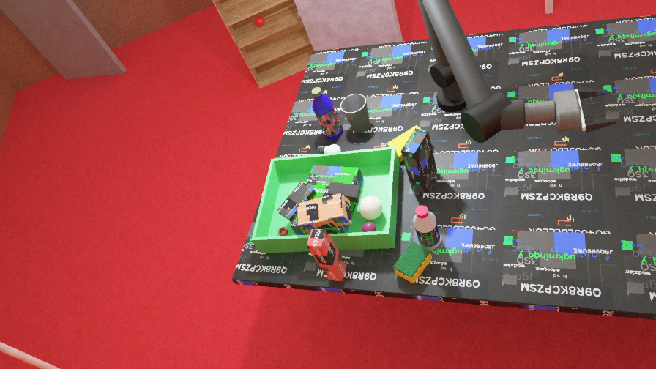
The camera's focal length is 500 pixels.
<question>Tell me which of the box at x=419, y=159 and the cup at x=357, y=117 sits nearer to the lens.</question>
<answer>Measured from the camera, the closer of the box at x=419, y=159 and the cup at x=357, y=117 is the box.</answer>
<question>how far is the cup at x=357, y=117 from the box at x=419, y=159 in real life</question>
<answer>A straight line from the box at x=419, y=159 to the cup at x=357, y=117 would be 0.32 m long.</answer>
<question>distance camera the spot at pixel x=353, y=219</question>
<answer>From where the picture was taken, the spot at pixel x=353, y=219 is about 1.45 m away.</answer>
<question>Depth estimate for the spot at pixel x=393, y=140, please.</question>
<answer>Seen from the camera, the spot at pixel x=393, y=140 lies at a depth of 1.54 m.</answer>
<question>Which is at a greater distance from the camera, the ball at x=370, y=207 or the spot at pixel x=204, y=334?</question>
<answer>Ranking the ball at x=370, y=207 and the spot at pixel x=204, y=334 by depth, the farther comes out as the spot at pixel x=204, y=334.</answer>
